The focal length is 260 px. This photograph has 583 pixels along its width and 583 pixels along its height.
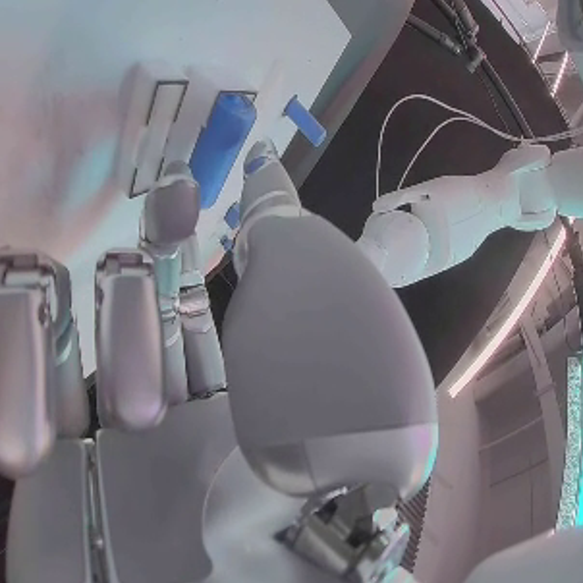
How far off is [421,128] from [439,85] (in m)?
0.106

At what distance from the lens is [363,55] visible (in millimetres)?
358

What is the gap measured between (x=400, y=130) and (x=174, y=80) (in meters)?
0.690

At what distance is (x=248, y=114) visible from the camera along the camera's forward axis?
0.122 m

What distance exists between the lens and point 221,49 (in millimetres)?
107

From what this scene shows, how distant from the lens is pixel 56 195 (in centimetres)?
7.7

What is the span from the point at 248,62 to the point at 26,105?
0.128 meters

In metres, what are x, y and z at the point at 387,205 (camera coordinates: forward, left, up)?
(0.366, -0.143, 0.095)

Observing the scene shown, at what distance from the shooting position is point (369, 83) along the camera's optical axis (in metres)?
0.596

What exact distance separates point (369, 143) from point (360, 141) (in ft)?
0.088

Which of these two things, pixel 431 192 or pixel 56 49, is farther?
pixel 431 192

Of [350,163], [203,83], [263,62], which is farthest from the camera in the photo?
[350,163]

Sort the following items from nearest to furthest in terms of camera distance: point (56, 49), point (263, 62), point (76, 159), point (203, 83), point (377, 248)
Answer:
point (56, 49), point (76, 159), point (203, 83), point (263, 62), point (377, 248)

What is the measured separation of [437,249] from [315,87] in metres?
0.240

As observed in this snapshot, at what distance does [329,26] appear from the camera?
190 millimetres

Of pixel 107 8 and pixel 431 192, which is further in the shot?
pixel 431 192

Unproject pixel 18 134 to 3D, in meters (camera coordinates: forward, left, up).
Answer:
(0.046, 0.088, 0.039)

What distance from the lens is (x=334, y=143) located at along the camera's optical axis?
2.225ft

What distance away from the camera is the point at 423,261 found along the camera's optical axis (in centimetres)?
34.6

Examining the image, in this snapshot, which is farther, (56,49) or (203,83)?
(203,83)

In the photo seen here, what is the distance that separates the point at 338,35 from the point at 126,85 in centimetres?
24.2

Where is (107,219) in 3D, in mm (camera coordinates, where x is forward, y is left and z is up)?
(118, 102, 31)

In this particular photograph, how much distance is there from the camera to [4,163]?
46 mm
